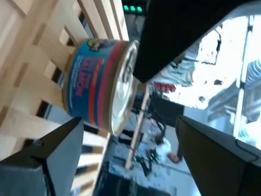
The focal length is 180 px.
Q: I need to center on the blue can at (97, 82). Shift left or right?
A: Should be left.
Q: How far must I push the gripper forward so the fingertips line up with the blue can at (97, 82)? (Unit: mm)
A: Roughly 33 millimeters ahead of the tips.
